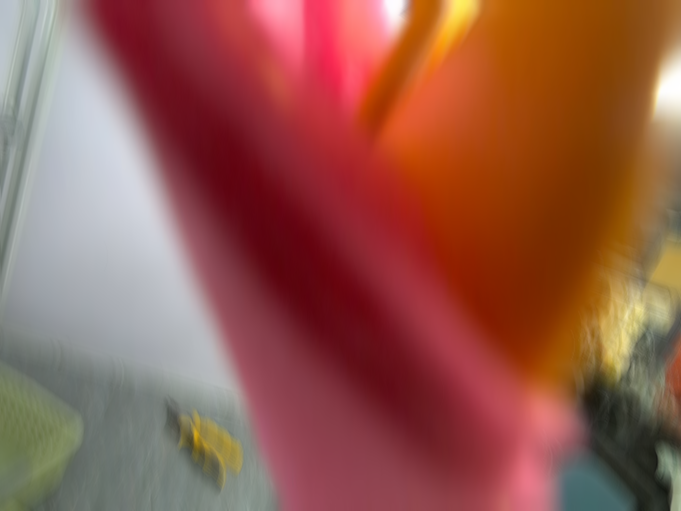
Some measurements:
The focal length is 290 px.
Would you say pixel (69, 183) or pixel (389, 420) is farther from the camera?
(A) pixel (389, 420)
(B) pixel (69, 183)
B
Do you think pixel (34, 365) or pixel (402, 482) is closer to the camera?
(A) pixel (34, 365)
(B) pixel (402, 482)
B
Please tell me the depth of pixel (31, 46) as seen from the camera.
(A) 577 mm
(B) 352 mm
A
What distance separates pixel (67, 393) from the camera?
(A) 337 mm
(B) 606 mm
B
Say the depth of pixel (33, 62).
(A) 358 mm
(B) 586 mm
B
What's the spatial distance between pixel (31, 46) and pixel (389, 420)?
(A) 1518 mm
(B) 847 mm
B
